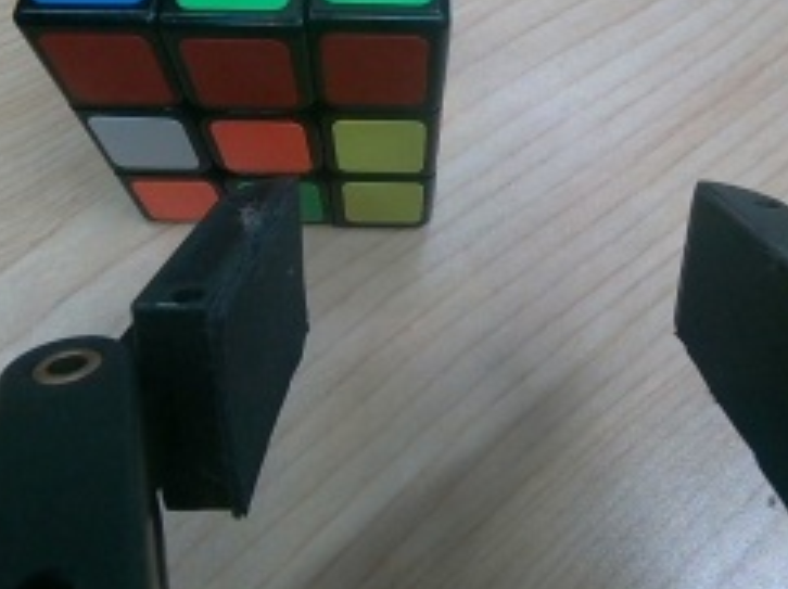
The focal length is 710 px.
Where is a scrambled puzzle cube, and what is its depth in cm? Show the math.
Location: (245, 27)
Endpoints: (17, 22), (447, 22)
Size in pixels = 447 − 17 = 430 px
True size ≈ 5.4 cm
Distance from the camera = focal length × true size ÷ size in pixels = 710 × 5.4 ÷ 430 = 8.9 cm
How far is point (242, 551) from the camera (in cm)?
11.2
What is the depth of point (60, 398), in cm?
6.0
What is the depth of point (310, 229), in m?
0.139
